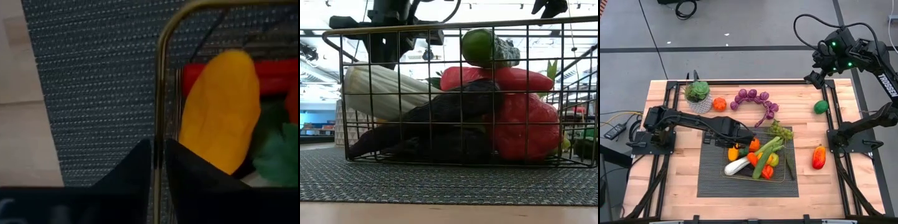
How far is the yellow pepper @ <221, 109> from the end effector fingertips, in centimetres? 4.3
